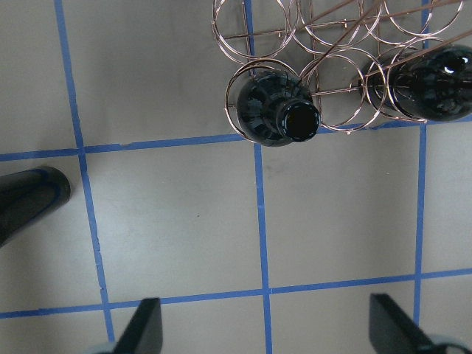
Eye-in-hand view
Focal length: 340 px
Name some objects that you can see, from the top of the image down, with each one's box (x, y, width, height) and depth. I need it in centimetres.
1. dark glass bottle: [368, 45, 104, 77]; 30.8 cm
2. dark glass bottle: [237, 70, 84, 76]; 27.2 cm
3. black cylinder: [0, 167, 71, 80]; 38.3 cm

